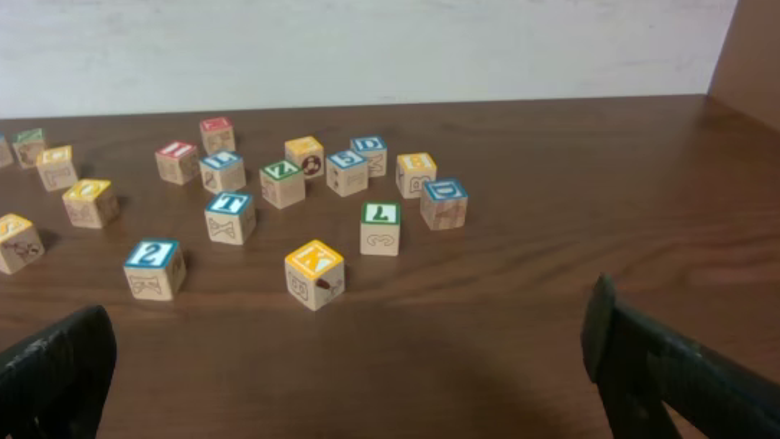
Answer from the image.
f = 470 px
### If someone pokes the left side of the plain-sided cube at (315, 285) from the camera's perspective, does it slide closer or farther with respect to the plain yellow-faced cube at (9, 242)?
farther

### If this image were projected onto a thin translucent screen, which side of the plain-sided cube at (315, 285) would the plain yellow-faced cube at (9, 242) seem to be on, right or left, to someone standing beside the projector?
left

